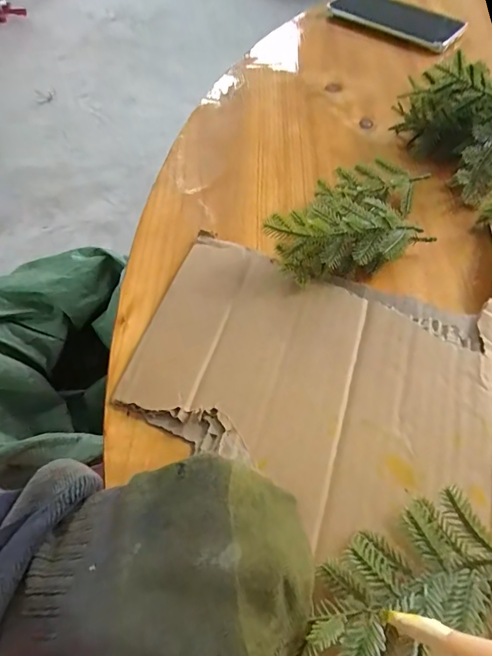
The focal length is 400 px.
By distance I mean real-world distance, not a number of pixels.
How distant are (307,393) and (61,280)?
0.75 metres

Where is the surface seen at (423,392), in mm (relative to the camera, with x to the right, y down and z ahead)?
(105, 38, 237)

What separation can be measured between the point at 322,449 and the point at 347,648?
0.282 ft

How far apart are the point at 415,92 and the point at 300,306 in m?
0.24

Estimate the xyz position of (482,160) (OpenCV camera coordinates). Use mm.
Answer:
(202, -143, 335)

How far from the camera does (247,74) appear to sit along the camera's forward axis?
441 mm

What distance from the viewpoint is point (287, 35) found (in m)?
0.49

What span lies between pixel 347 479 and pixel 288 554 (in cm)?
5.7

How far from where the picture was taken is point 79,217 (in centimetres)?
134.5

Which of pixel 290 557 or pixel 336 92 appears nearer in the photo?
pixel 290 557

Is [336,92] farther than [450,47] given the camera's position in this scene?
No

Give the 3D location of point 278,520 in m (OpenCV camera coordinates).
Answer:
(0.015, 0.088, 0.185)

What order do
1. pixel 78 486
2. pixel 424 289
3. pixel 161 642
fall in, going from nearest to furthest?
pixel 161 642 < pixel 78 486 < pixel 424 289

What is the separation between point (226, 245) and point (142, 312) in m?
0.08

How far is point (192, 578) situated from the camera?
164 mm

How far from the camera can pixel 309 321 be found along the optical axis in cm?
26.7

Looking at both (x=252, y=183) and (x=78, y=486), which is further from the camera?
(x=252, y=183)

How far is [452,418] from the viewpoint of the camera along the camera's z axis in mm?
228

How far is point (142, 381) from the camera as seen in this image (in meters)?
0.25

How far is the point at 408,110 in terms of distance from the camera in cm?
36.7

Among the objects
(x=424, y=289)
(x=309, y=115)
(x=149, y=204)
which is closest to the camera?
(x=424, y=289)

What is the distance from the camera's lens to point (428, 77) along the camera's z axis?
1.148ft

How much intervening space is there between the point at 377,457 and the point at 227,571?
0.10 meters
